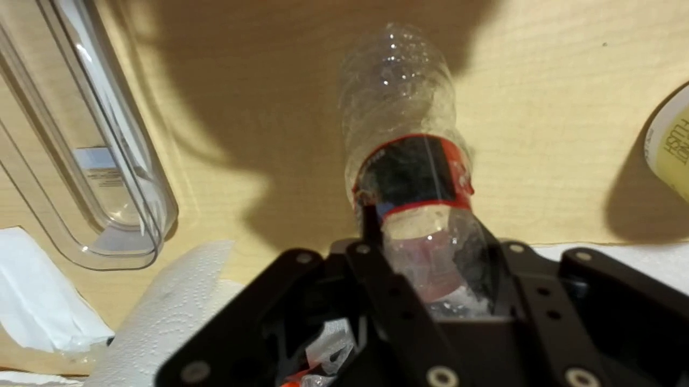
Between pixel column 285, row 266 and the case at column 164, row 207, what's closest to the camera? pixel column 285, row 266
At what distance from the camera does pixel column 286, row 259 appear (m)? 0.119 m or so.
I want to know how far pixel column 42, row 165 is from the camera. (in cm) Pixel column 42, row 165 sits about 32.7 cm away.
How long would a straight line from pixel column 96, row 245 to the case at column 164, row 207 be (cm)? Roughly 6.4 cm.
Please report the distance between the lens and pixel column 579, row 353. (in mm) I'd say 76 mm.
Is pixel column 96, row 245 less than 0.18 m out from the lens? No.
